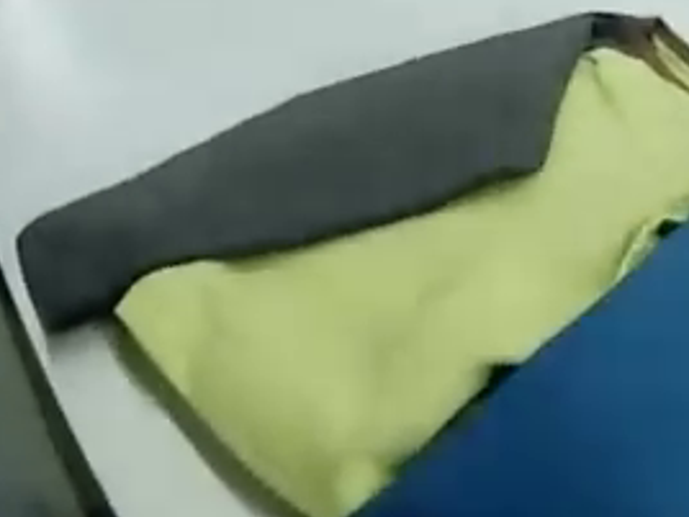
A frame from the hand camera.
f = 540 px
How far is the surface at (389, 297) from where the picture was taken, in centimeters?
18.7 centimeters

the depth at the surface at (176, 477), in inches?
5.9 inches

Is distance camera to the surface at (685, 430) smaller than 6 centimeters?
No

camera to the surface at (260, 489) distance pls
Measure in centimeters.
14.6 centimeters

